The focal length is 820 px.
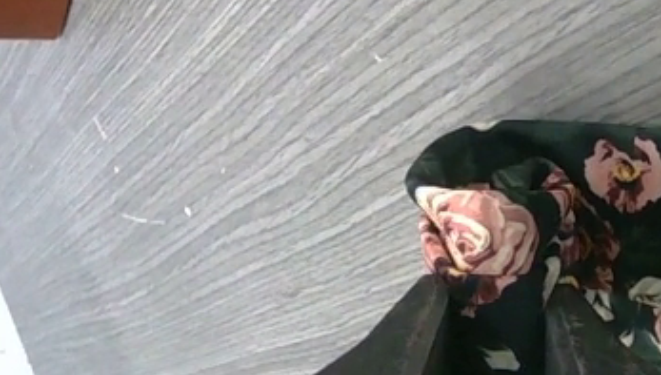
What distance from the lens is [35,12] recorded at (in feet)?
1.101

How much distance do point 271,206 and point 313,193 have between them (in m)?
0.025

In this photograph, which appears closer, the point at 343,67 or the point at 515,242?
the point at 515,242

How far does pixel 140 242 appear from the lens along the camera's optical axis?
0.350m

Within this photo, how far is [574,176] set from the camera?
0.477 feet

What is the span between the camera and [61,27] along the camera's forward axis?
1.151 feet

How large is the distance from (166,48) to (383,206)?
11.1 centimetres

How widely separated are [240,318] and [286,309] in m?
0.034

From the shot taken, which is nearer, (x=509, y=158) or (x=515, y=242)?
(x=515, y=242)

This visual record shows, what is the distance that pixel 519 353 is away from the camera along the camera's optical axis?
0.406 feet

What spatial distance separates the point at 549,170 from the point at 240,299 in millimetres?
166

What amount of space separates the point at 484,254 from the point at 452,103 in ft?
0.213

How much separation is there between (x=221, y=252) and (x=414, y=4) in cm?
13.8

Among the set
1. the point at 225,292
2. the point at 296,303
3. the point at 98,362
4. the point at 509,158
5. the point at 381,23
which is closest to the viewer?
the point at 509,158

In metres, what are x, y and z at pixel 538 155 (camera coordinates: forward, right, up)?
(0.151, 0.039, 0.006)

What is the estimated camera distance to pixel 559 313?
119mm

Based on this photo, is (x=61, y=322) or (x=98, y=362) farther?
(x=61, y=322)

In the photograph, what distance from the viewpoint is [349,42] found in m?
0.205

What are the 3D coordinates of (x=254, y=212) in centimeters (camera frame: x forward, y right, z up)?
(26.7, -2.2, -0.8)

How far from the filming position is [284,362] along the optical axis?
0.279 metres

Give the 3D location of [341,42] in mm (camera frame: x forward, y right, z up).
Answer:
(208, 4, 36)

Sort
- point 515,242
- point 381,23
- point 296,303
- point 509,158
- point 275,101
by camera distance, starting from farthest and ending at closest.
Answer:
1. point 296,303
2. point 275,101
3. point 381,23
4. point 509,158
5. point 515,242

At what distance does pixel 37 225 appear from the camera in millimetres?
455
